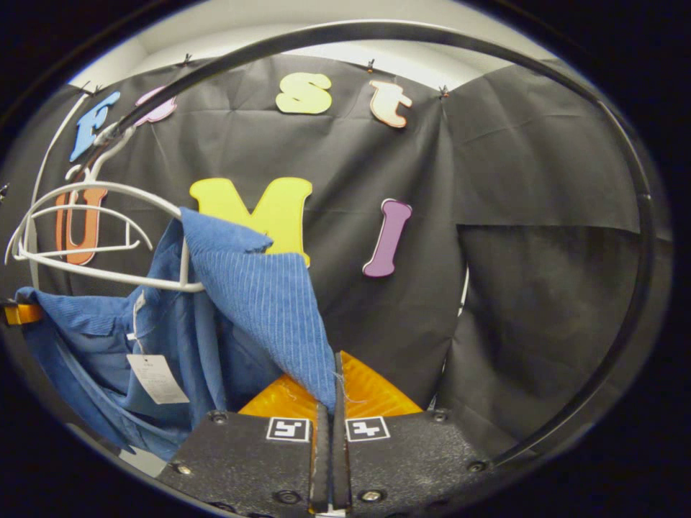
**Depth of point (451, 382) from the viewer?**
26.8in

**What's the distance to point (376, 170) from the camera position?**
27.5in

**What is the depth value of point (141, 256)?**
18.6in

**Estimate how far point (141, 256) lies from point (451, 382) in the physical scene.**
44.8in

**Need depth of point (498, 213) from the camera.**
23.0in

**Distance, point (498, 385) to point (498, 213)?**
24.2in

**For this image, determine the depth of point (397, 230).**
28.2in

